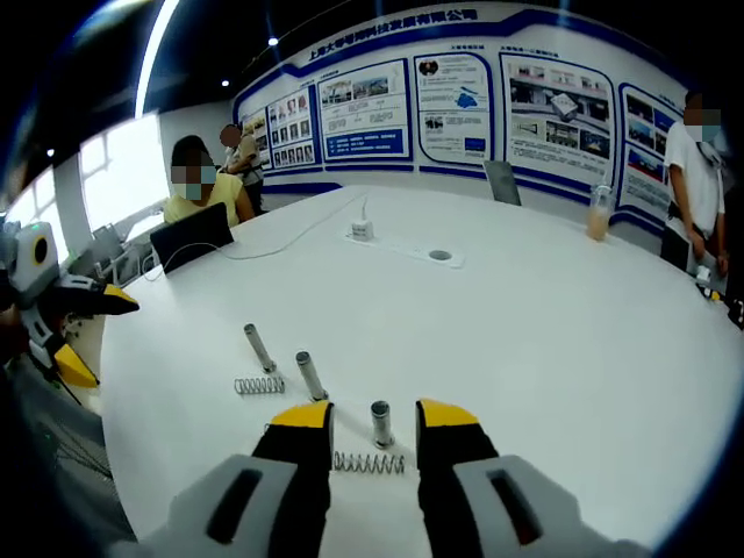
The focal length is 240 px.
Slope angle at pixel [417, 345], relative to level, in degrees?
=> 0
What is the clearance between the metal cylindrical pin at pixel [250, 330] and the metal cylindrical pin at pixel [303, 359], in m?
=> 0.057
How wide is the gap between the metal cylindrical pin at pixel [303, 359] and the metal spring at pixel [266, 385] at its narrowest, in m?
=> 0.035
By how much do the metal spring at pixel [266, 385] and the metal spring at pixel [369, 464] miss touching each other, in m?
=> 0.086
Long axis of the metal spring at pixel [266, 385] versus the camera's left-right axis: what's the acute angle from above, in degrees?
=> 7
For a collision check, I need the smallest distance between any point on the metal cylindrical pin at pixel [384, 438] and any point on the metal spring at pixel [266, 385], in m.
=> 0.103
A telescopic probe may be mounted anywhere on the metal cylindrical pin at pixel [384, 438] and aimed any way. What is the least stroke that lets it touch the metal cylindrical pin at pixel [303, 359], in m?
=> 0.060
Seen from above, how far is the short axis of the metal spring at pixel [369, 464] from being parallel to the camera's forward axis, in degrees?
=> 4
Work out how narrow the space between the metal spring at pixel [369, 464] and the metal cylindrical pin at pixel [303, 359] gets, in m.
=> 0.052
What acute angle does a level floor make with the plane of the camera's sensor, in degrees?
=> 59
